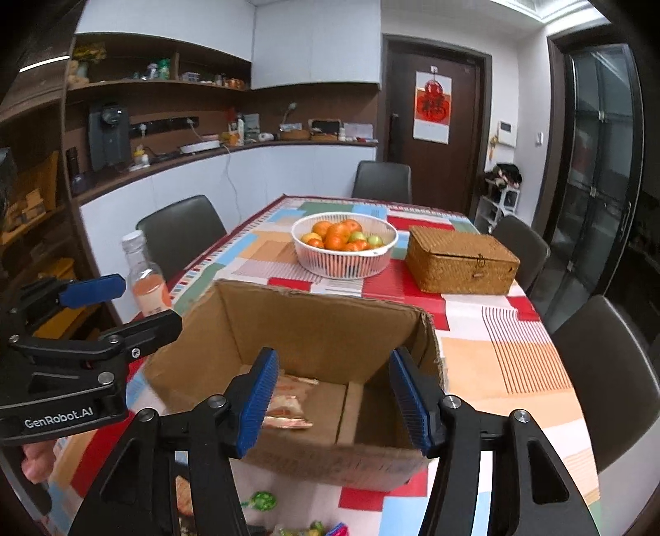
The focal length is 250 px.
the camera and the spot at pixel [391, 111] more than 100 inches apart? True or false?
false
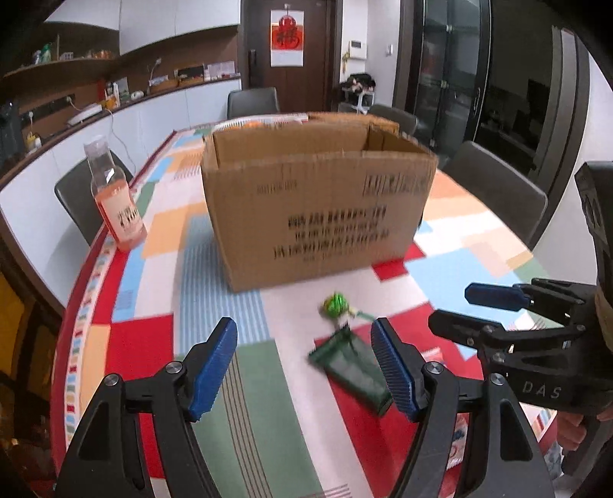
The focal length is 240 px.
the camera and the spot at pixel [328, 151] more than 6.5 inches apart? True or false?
true
